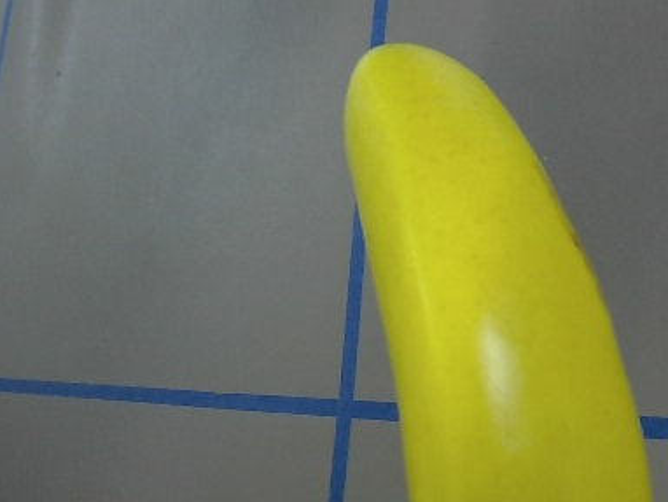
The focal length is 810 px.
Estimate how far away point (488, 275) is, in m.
0.118
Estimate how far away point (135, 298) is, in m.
0.603
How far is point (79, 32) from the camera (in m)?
0.705
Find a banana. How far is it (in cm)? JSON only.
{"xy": [528, 490], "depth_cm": 10.5}
